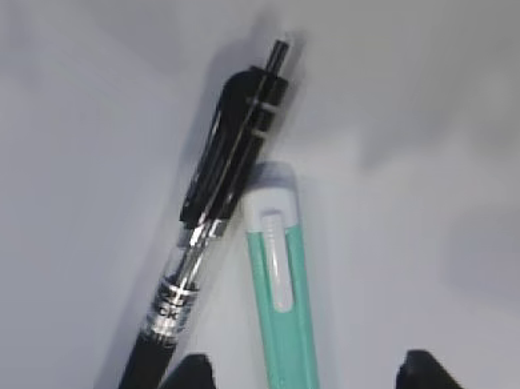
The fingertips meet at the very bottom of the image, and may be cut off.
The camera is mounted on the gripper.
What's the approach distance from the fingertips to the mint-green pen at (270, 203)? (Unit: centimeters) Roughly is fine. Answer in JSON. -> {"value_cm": 7}
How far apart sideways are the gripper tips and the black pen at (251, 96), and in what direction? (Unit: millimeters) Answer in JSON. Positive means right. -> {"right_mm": -12}
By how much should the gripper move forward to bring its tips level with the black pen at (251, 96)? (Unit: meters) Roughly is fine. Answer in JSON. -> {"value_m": 0.08}
